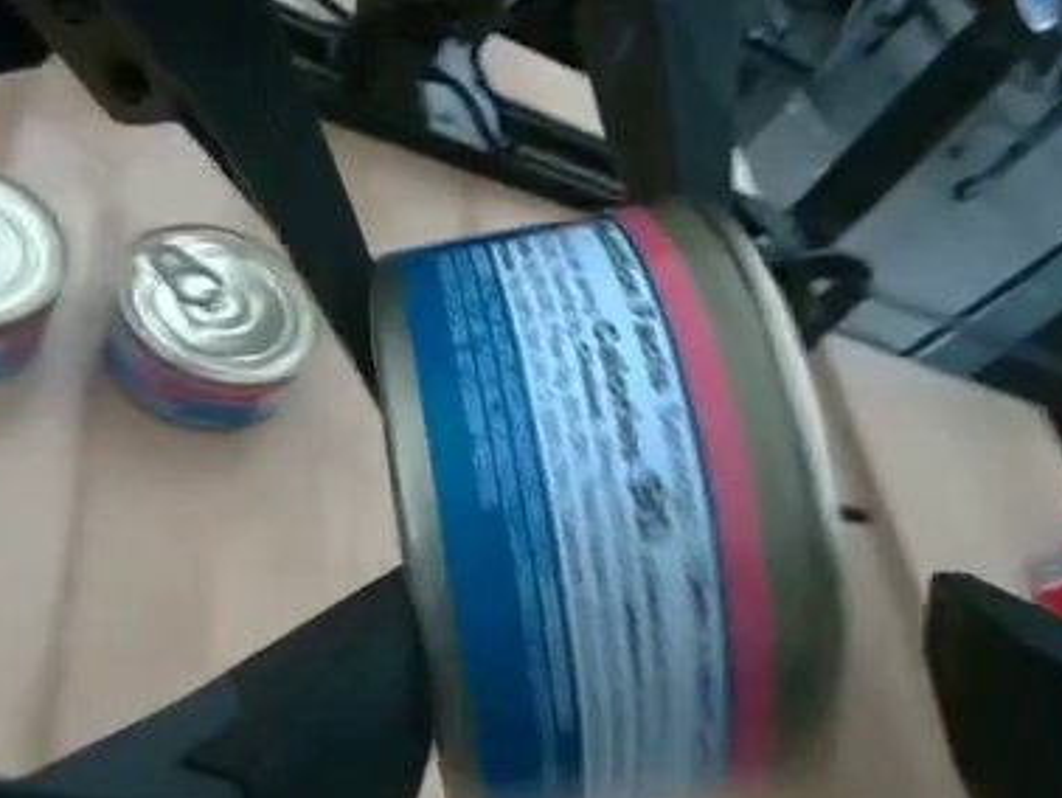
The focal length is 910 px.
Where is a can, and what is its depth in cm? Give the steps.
Location: (608, 445)
Edges: (405, 544), (830, 480)
Size in the image = √((830 − 405)² + (544 − 480)²) = 430 px
True size ≈ 4.5 cm
Distance = focal length × true size ÷ size in the image = 910 × 4.5 ÷ 430 = 9.5 cm
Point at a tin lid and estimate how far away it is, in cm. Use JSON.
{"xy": [214, 299], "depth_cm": 38.7}
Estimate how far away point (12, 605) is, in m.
0.316
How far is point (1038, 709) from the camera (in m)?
0.081
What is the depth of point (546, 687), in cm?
9.4
